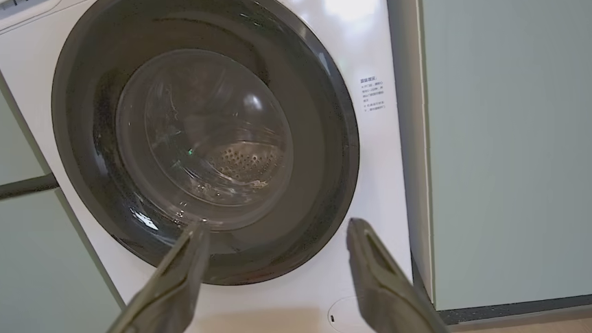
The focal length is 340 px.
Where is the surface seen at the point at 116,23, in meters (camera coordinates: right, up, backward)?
(-0.238, 0.189, -0.427)

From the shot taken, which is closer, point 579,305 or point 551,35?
point 551,35

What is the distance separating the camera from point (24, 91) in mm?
504

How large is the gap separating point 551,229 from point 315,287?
15.85 inches

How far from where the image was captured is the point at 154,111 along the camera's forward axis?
52.2 centimetres

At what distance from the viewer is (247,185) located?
0.560 meters

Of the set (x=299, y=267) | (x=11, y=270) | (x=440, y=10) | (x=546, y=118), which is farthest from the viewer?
(x=11, y=270)

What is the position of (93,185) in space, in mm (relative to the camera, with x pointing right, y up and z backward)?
(-341, -33, -536)

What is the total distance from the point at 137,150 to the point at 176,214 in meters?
0.134

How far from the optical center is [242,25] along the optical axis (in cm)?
42.2

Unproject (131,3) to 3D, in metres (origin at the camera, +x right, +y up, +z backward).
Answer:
(-0.210, 0.209, -0.413)

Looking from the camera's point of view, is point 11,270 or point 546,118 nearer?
point 546,118

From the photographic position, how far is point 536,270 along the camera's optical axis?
22.92 inches

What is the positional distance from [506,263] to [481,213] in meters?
0.117

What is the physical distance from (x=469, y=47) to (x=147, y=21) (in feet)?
1.387

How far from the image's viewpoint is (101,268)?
0.654 meters

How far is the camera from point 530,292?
60.1 centimetres

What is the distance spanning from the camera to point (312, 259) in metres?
0.596

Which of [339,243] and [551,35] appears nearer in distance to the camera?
[551,35]

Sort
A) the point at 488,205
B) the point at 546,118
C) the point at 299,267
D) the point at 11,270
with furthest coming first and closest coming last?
the point at 11,270 > the point at 299,267 > the point at 488,205 > the point at 546,118

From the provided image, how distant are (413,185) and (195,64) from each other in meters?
0.387

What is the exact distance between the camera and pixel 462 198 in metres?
0.533

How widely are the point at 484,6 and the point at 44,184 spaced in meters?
0.756
